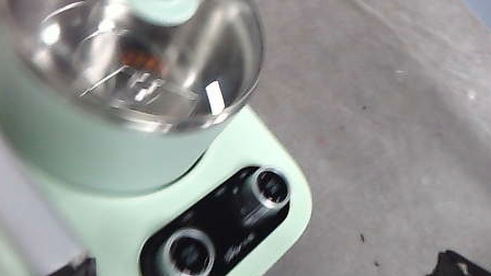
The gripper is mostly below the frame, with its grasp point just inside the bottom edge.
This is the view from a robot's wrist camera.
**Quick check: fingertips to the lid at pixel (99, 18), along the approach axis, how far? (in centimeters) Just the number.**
20.4

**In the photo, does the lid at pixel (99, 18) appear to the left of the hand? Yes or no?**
Yes.

